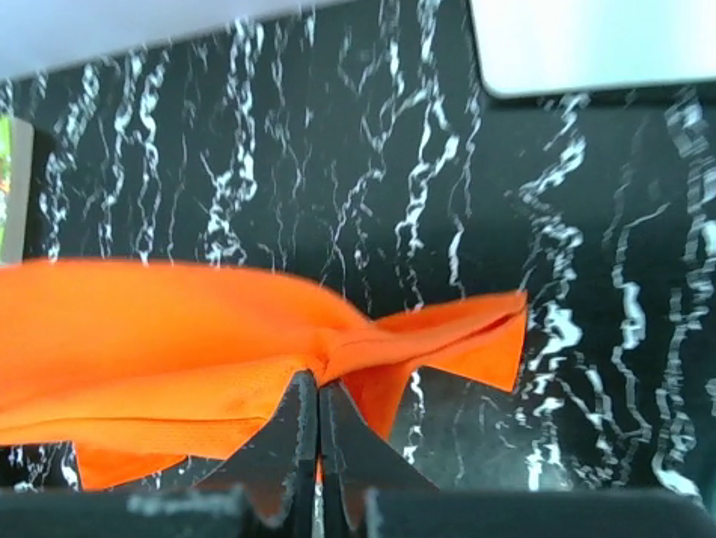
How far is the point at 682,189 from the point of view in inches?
18.97

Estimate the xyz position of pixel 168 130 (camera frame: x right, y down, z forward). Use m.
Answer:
(-0.224, -0.163, 0.695)

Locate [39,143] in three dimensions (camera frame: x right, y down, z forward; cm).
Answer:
(-42.6, -16.8, 77.6)

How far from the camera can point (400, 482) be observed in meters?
0.079

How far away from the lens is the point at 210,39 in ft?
2.298

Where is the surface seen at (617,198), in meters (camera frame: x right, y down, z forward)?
(0.212, -0.057, 0.498)

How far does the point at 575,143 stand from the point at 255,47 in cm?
36.5

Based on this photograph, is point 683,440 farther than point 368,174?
No

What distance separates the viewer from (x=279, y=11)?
2.201 feet

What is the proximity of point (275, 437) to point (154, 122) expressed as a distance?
2.237 feet

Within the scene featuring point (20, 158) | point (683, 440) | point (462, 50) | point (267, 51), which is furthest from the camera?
point (20, 158)

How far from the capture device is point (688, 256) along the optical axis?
0.469 metres

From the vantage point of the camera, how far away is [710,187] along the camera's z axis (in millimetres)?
475

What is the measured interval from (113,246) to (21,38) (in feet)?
0.970

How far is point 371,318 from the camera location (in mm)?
552

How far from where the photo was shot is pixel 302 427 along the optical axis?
10.2 cm

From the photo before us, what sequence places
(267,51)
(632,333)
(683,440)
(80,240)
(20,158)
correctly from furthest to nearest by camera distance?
(20,158)
(80,240)
(267,51)
(632,333)
(683,440)

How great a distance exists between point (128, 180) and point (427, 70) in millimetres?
369

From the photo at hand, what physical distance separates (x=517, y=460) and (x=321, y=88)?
41.2 centimetres

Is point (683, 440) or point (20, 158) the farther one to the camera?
point (20, 158)

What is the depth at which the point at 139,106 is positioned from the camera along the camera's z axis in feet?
2.368

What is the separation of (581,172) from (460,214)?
0.345 ft

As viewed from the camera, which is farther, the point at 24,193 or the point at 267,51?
the point at 24,193
